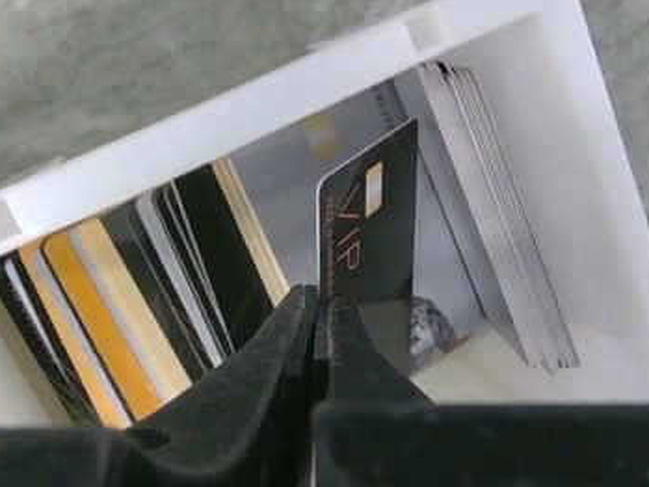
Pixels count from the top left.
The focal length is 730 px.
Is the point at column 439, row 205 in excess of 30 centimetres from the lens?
no

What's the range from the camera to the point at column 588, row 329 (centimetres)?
It's about 20.2 centimetres away.

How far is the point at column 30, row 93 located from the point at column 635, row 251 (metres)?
My estimate is 0.165 metres.

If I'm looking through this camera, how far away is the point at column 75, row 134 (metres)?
0.206 metres from the camera.

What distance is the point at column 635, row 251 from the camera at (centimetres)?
17.6 centimetres or so.

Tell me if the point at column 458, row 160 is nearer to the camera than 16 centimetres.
no

